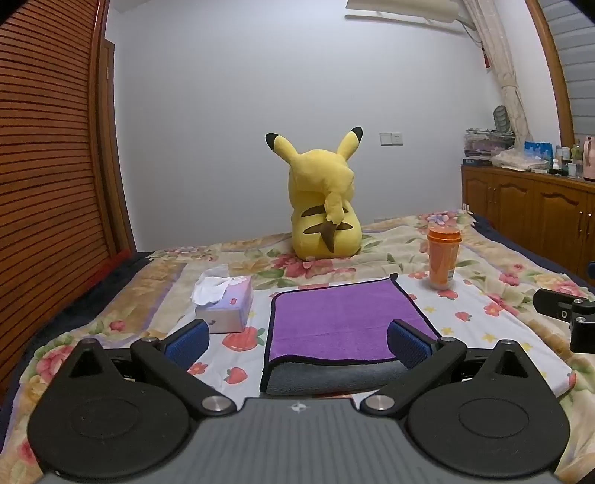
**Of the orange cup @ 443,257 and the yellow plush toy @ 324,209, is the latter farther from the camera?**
Yep.

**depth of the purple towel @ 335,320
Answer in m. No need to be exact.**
0.50

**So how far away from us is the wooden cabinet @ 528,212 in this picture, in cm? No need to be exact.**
115

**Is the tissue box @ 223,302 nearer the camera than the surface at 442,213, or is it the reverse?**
tissue box @ 223,302

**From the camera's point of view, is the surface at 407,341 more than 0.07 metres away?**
Yep.

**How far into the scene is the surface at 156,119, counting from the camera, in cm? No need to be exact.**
155

